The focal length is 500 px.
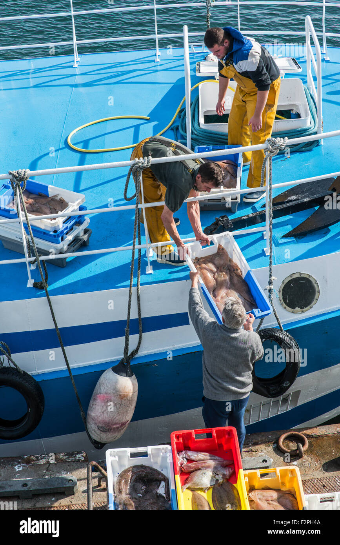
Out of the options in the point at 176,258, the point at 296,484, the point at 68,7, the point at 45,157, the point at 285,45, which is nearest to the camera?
the point at 296,484

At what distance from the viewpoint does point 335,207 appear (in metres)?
5.44

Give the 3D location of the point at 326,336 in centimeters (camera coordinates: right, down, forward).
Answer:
(156, 64, 501)

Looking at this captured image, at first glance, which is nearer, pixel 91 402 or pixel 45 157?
pixel 91 402

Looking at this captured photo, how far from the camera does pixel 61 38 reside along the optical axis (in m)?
14.8

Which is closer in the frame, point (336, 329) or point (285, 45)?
point (336, 329)

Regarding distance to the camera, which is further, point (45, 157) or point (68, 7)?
point (68, 7)

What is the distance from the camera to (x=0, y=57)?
1330cm

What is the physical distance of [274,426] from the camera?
5.65 m

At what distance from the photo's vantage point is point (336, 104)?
7.15 meters

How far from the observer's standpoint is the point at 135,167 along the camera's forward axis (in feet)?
13.6

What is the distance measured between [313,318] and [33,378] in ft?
8.92

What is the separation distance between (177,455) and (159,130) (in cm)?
428

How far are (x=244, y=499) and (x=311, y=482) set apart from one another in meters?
1.42

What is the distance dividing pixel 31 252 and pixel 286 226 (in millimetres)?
2650

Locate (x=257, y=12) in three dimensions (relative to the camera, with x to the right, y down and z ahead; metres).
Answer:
(2.80, -8.36, 16.19)

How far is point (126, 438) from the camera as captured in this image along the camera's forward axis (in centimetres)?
515

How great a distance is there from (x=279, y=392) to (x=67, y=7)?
15.5 meters

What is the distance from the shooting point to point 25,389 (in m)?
4.51

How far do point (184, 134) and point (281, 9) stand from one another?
1279 cm

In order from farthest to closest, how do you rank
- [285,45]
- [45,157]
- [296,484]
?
[285,45]
[45,157]
[296,484]

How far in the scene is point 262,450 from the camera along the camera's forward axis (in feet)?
17.0

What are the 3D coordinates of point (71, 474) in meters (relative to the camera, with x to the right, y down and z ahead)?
(-0.95, 1.94, 4.85)
